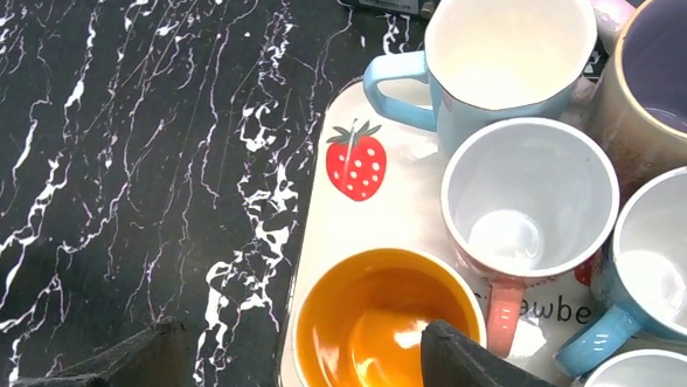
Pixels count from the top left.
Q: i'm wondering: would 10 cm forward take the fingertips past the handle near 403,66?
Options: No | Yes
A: No
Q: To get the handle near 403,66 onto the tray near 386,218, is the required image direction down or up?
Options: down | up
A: down
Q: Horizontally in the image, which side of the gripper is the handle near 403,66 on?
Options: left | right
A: right
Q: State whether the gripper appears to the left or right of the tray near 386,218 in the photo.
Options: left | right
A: left
